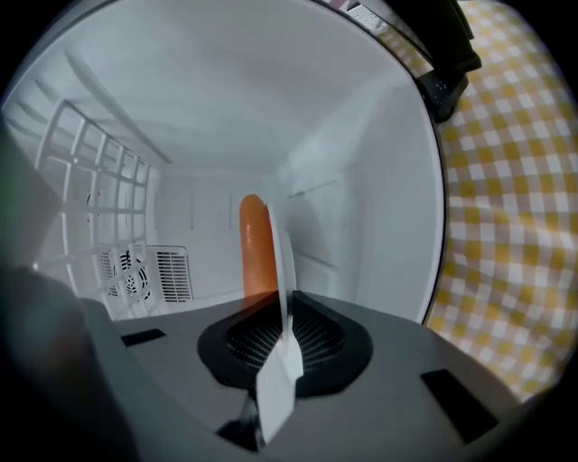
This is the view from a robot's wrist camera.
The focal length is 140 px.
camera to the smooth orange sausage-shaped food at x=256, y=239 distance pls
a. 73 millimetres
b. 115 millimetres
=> b. 115 millimetres
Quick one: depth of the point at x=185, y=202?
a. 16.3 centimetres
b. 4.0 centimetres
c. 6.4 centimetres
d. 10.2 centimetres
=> a. 16.3 centimetres
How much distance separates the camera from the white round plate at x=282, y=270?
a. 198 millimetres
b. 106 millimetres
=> b. 106 millimetres
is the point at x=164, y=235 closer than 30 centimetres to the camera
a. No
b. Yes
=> b. Yes
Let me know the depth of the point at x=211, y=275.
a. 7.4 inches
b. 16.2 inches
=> a. 7.4 inches
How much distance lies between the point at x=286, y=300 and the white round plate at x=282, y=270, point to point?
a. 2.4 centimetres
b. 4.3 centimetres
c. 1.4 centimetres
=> a. 2.4 centimetres
